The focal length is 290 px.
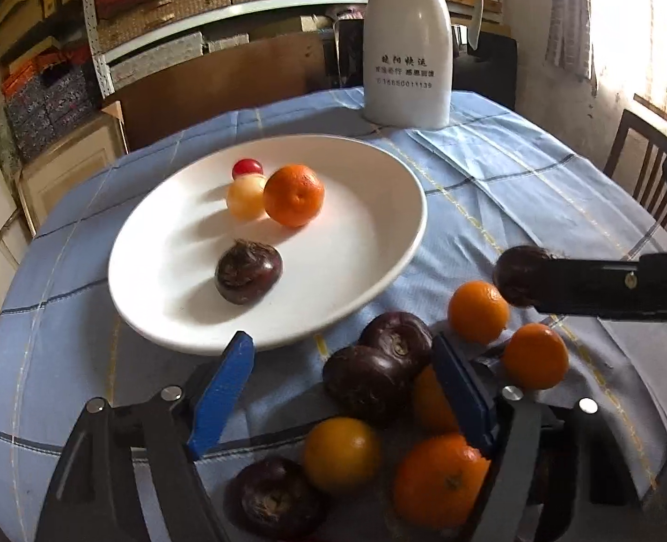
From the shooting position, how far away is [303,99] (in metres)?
0.520

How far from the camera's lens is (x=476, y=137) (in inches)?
14.05

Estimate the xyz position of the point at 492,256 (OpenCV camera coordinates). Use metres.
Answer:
(0.123, -0.010, 0.199)

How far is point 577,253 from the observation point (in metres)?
0.192

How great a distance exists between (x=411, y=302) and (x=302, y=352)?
0.075m

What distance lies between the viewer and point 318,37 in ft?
2.782

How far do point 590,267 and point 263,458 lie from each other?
0.169 meters

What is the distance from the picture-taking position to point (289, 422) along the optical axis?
13.5cm

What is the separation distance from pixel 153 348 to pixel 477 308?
8.23 inches

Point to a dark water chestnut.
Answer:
(248, 272)

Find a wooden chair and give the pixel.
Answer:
(646, 168)

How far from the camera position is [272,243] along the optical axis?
0.721ft

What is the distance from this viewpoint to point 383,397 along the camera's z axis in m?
0.116

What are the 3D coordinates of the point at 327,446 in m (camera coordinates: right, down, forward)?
(-0.003, 0.069, 0.099)

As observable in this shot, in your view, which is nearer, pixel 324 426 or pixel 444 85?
pixel 324 426

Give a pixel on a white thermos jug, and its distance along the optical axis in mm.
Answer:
[410, 48], 289 mm

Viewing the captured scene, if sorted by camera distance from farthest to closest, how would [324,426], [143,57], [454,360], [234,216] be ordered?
1. [143,57]
2. [234,216]
3. [324,426]
4. [454,360]

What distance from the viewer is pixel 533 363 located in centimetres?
11.4

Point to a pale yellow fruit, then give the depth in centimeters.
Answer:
(244, 197), 22.5 centimeters

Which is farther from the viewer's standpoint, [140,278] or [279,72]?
[279,72]

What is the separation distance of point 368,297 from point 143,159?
20.05 inches

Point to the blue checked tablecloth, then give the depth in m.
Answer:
(510, 179), 0.275 m

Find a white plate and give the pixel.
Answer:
[384, 254]
